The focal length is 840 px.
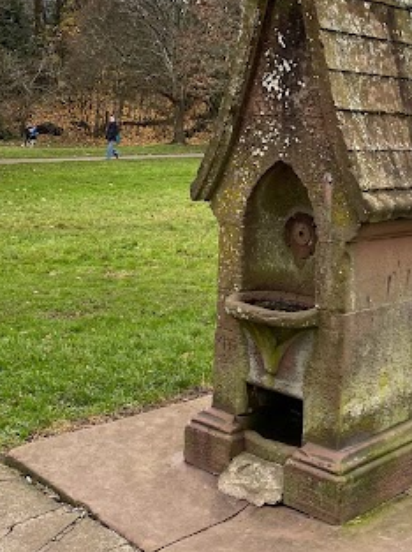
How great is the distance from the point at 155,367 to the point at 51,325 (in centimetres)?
179

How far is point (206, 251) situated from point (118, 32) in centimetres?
2583

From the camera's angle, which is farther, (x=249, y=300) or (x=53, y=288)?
(x=53, y=288)

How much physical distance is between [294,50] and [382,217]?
1.05 metres

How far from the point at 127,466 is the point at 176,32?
30886mm

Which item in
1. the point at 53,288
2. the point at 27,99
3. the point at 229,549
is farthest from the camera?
the point at 27,99

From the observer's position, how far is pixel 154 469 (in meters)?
5.13

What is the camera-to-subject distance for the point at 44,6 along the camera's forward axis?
4603cm

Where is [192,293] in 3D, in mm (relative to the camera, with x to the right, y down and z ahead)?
(-149, 199, 10096)

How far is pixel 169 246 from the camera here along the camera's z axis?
13.2 meters

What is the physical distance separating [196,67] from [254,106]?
30.5m

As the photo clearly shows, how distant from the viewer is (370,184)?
4149mm

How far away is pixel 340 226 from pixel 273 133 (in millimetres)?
686

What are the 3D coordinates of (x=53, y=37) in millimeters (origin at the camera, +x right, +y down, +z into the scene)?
(-7831, -12242, 42860)

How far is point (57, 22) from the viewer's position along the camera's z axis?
45.0 metres

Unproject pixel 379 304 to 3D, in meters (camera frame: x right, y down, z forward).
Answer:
(0.95, 0.15, 4.55)

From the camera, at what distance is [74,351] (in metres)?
7.59

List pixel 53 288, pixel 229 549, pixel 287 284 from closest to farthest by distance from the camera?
pixel 229 549 < pixel 287 284 < pixel 53 288

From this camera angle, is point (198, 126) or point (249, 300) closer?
point (249, 300)

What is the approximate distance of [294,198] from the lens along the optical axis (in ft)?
16.1

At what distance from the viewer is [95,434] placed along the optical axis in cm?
570

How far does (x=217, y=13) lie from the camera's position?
3284 cm

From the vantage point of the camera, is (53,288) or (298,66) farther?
(53,288)
